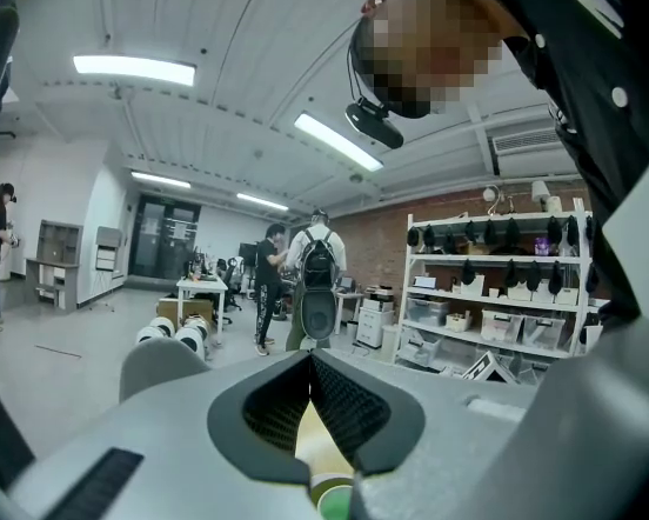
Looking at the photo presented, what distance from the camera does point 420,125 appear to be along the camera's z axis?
169.0cm

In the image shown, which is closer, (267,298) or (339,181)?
(267,298)

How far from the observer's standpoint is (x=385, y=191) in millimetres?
3475

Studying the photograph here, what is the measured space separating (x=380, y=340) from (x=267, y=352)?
1737 mm

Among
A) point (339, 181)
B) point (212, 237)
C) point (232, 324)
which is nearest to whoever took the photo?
point (232, 324)

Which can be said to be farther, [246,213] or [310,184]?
[246,213]

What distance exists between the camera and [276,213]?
5284 millimetres

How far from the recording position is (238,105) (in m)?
1.557

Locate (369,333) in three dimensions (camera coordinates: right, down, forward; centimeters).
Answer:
(73.4, 117.7, 270.7)

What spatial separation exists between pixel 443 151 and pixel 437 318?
7.271 ft

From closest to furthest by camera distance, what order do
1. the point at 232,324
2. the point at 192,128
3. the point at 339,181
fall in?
the point at 192,128 → the point at 232,324 → the point at 339,181

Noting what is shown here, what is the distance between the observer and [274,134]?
2.067 metres

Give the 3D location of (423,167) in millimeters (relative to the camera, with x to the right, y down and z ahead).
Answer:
(1615, -1474, 2495)

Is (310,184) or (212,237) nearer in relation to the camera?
(310,184)

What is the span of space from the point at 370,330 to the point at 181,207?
559.4 centimetres

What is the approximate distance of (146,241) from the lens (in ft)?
11.632

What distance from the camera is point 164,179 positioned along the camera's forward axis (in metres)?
2.479

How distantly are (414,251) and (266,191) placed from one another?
141.75 inches

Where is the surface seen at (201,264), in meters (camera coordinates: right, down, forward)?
(-2.207, 0.077, 2.778)

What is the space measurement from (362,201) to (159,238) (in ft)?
17.976

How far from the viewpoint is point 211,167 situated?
9.916 ft

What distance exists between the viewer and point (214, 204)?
14.345 ft

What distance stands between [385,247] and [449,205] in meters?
1.363
